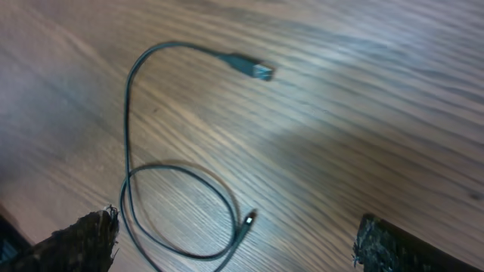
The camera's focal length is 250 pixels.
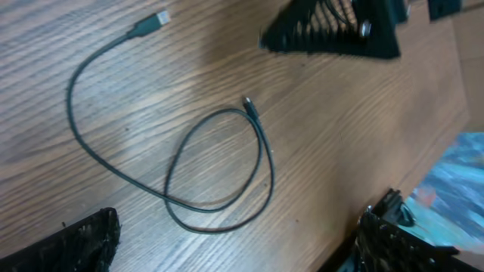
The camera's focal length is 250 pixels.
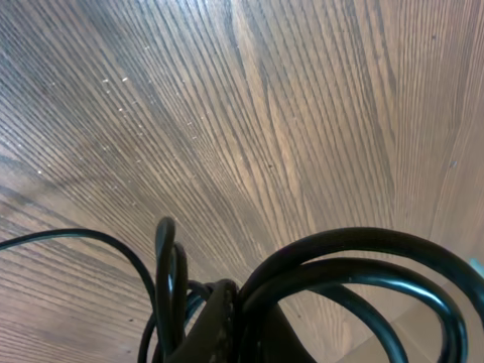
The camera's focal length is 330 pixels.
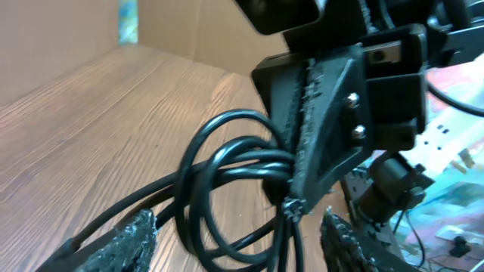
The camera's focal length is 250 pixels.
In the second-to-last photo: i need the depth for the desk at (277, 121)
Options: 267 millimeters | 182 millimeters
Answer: 267 millimeters
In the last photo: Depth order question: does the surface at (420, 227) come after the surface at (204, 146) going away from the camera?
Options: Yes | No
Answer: Yes
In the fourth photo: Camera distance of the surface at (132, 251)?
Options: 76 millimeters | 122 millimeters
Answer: 76 millimeters
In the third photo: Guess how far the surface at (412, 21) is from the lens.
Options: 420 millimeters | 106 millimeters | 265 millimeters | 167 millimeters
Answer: 265 millimeters
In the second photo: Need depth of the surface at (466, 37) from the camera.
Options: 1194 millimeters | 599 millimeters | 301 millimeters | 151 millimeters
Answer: 599 millimeters
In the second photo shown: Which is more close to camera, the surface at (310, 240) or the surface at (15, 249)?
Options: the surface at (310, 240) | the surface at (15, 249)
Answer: the surface at (15, 249)
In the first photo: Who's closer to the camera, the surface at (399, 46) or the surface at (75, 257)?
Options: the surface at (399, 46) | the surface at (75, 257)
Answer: the surface at (75, 257)
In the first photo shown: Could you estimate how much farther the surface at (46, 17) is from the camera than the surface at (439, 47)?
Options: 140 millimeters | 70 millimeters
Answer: 140 millimeters
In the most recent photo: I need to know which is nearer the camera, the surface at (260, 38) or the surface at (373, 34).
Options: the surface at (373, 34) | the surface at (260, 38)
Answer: the surface at (373, 34)
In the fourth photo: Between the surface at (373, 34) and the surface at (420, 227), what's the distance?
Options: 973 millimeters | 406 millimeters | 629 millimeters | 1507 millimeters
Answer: 1507 millimeters
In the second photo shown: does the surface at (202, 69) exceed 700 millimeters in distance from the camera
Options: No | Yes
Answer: No
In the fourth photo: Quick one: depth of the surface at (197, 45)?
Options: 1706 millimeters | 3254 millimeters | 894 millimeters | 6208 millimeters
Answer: 894 millimeters
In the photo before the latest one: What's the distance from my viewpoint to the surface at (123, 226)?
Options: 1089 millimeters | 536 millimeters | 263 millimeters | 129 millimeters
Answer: 263 millimeters
